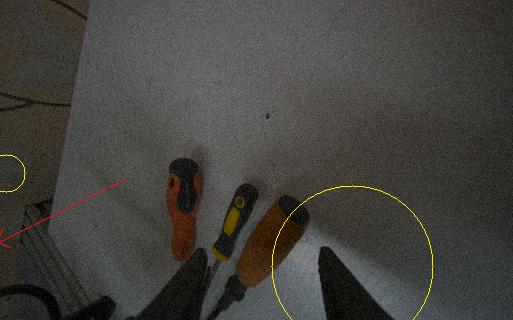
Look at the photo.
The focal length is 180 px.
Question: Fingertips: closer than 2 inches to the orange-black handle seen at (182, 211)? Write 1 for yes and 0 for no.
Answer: 0

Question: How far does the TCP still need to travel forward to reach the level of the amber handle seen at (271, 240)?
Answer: roughly 0.5 inches

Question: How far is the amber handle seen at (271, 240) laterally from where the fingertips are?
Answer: right 0.3 inches

